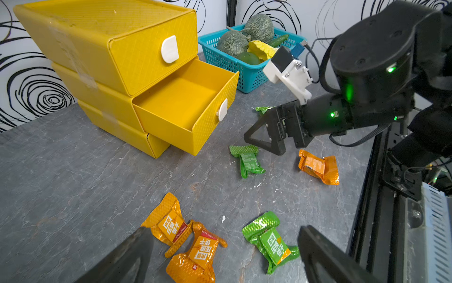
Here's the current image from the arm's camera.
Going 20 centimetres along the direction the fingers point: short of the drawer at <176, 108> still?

Yes

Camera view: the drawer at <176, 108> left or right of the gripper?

The drawer at <176, 108> is positioned to the gripper's left.

